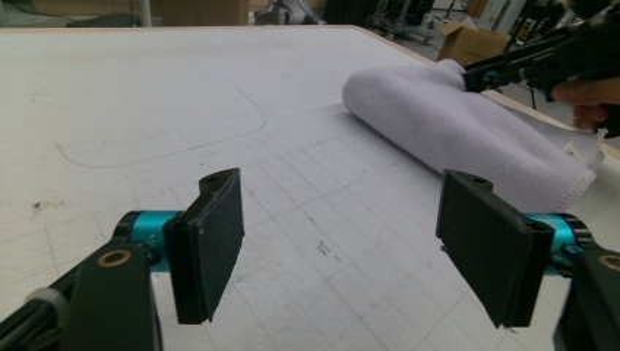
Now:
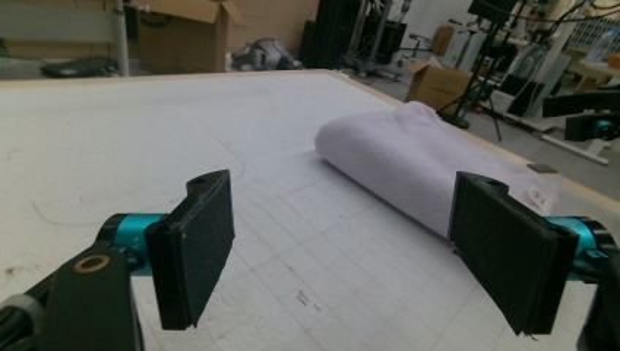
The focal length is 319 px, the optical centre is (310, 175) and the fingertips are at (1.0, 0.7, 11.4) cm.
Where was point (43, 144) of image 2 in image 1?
[66, 88]
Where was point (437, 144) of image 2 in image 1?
[471, 103]
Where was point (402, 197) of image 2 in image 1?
[432, 153]
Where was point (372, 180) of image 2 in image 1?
[399, 135]
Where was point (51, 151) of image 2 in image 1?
[74, 95]
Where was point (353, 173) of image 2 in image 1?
[380, 128]
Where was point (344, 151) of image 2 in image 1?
[371, 105]
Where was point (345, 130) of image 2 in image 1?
[373, 84]
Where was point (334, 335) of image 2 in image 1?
[354, 285]
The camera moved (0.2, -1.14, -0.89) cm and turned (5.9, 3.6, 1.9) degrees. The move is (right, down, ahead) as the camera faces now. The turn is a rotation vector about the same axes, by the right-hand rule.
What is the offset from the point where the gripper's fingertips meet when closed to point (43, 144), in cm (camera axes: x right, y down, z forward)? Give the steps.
Match in image 1: (66, 88)
Lens distortion: small
With the camera's turn undone = (66, 88) rotated by (-5.9, -3.6, -1.9) degrees = (36, 128)
Disparity in y = 128 - 144 = -16 px
Pixels from centre = 128 - 175 = -47 px
Depth = (focal length × move down - pixels from centre × move ahead) / disparity = (319 × (-1.14) - (-47) × (-0.89)) / (-16) = (-363.66 - 41.83) / (-16) = -405.49 / (-16) = 25.3 cm
Right of the camera ≈ -21.5 cm
Down from the camera ≈ -2.5 cm
Offset = (right, down, depth) - fingertips = (-21.5, -2.5, 25.3) - (1.0, 0.7, 11.4) = (-22.5, -3.2, 13.9) cm
If I closed now, would that point be between the fingertips? no
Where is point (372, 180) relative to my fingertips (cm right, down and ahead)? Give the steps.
Match in image 1: (399, 135)
Lens distortion: small
With the camera's turn undone = (399, 135) rotated by (-5.9, -3.6, -1.9) degrees = (376, 166)
Disparity in y = 166 - 180 = -14 px
Pixels from centre = 166 - 175 = -9 px
Depth = (focal length × move down - pixels from centre × move ahead) / disparity = (319 × (-1.14) - (-9) × (-0.89)) / (-14) = (-363.66 - 8.01) / (-14) = -371.67 / (-14) = 26.5 cm
Right of the camera = (x - centre x) × depth / focal length = (372 - 310) × 26.5 / 319 = 5.2 cm
Down from the camera = (y - centre y) × depth / focal length = (180 - 175) × 26.5 / 319 = 0.4 cm
Offset = (right, down, depth) - fingertips = (5.2, 0.4, 26.5) - (1.0, 0.7, 11.4) = (4.2, -0.3, 15.1) cm
If I closed now, would that point be between the fingertips? no
